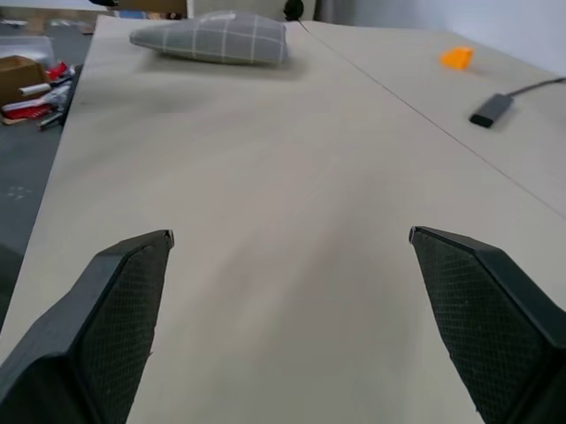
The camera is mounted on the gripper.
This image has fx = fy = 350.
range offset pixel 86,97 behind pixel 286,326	20 cm.
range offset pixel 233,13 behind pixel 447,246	39 cm.
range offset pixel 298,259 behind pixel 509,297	15 cm.
